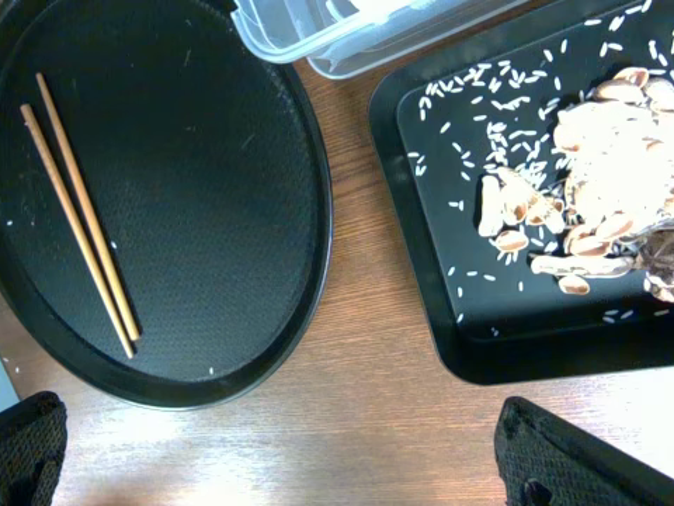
(1) Before grasping the round tray at (193, 131), what lateral and vertical alignment move is needed? Roughly is fine. Spell it out.
Solution: Left by seven centimetres, up by one centimetre
(2) Q: how far are the fingertips from the black rectangular tray at (530, 335)? Roughly is fine. Spell it out.
Solution: Twenty-five centimetres
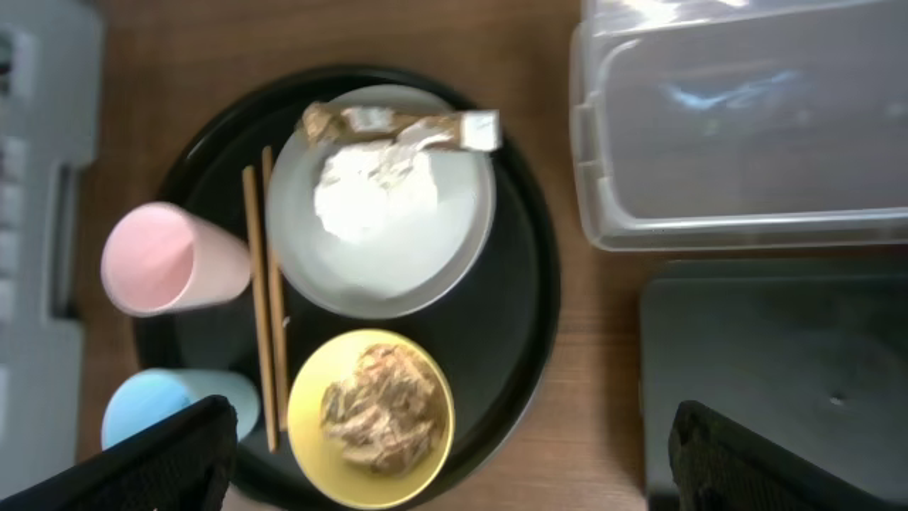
(3) Before grasping the bowl at (363, 490), what lateral and vertical alignment move is needed? Roughly is fine. Spell it out.
Solution: Left by six centimetres, down by twenty-one centimetres
(4) Q: how far are the fingertips from the pink cup? Roughly is fine. Spell it out.
Solution: Thirty-four centimetres
